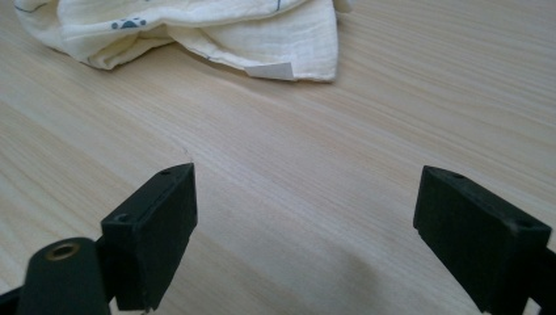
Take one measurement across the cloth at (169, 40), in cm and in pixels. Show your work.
True span ≈ 18.8 cm
Edges: (39, 40), (336, 40)
Apparent span = 336 - 39 = 297 px
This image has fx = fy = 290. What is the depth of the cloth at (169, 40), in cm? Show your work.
Distance from the camera = focal length * true span / apparent span = 290 * 18.8 / 297 = 18.4 cm
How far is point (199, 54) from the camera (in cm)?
17.9
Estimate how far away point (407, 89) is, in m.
0.186
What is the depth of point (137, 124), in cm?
15.7
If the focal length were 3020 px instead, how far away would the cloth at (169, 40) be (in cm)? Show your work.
Distance from the camera = focal length * true span / apparent span = 3020 * 18.8 / 297 = 191.2 cm
